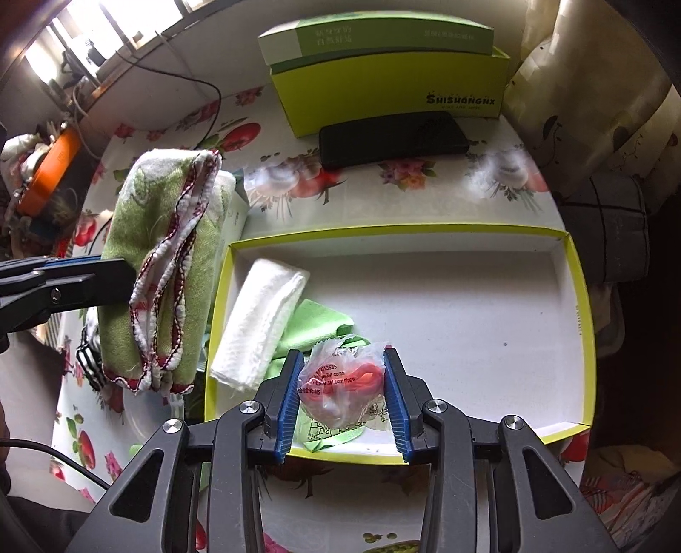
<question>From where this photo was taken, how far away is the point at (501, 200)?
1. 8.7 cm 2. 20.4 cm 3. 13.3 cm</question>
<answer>2</answer>
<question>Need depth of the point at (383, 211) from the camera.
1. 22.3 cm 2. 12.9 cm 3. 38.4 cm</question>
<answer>1</answer>
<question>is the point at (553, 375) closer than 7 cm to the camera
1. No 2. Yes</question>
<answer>1</answer>
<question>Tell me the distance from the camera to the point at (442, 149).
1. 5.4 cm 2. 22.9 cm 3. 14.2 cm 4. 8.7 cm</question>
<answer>2</answer>
